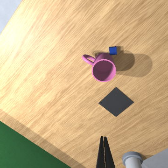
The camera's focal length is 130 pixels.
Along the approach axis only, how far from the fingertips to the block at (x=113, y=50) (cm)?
30.6 cm
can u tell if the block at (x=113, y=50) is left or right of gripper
right
